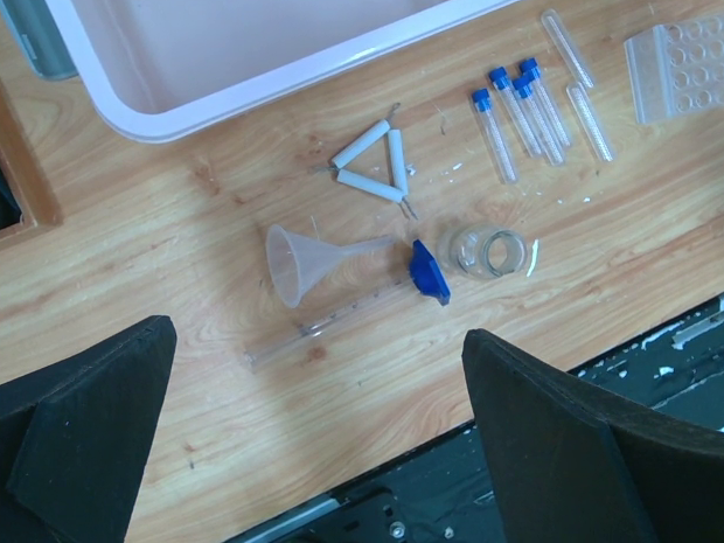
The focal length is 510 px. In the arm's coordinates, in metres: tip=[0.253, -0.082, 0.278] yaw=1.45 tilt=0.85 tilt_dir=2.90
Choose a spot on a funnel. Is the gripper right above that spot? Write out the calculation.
Funnel: at (304, 257)
Going straight down, the gripper lands at: (276, 279)
Gap right in the image ≈ 0.019 m
Gap up in the image ≈ 0.018 m
Image right, in the arm's axes = (cos(yaw), sin(yaw)) = (cos(1.45), sin(1.45)) = (0.121, 0.993)
Image up, in the arm's axes = (-sin(yaw), cos(yaw)) = (-0.993, 0.121)
Move = gap right × image right + gap up × image up = 0.019 × (0.121, 0.993) + 0.018 × (-0.993, 0.121) = (-0.016, 0.021) m
Goal = tip + move = (0.253, -0.082) + (-0.016, 0.021) = (0.237, -0.061) m
Length of the move = √((-0.016)² + 0.021²) = 0.026 m
Lined up (within 0.02 m)? 0.026 ≥ 0.02, so no
